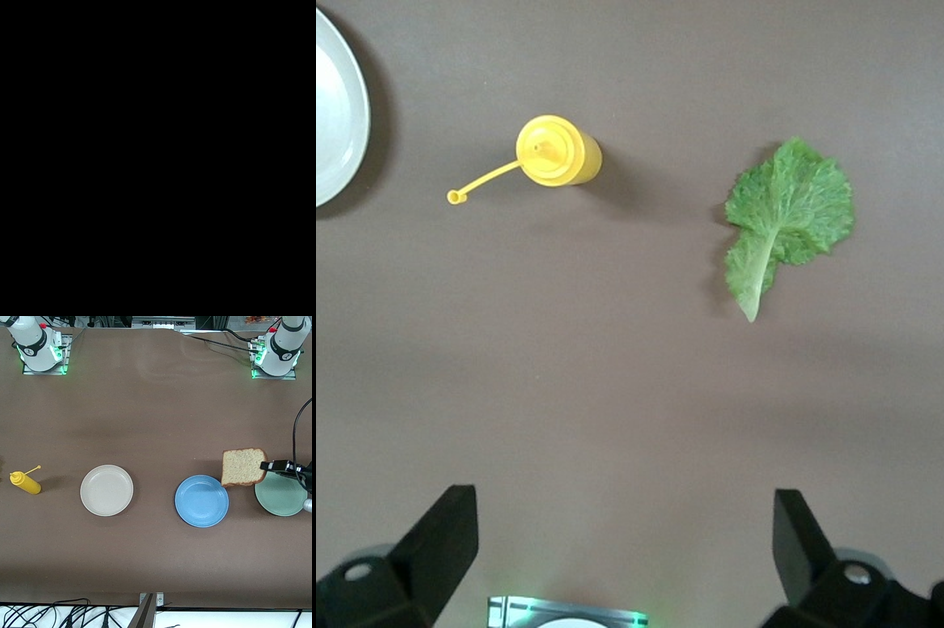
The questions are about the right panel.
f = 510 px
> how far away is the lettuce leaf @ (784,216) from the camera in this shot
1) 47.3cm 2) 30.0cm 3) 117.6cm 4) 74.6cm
1
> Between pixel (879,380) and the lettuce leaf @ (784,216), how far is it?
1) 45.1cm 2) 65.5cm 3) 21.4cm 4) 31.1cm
3
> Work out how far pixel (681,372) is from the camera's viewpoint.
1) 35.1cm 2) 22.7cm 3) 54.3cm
3
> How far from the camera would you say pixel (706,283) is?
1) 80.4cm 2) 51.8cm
2
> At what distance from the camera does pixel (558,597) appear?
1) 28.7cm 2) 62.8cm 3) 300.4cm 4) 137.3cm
2
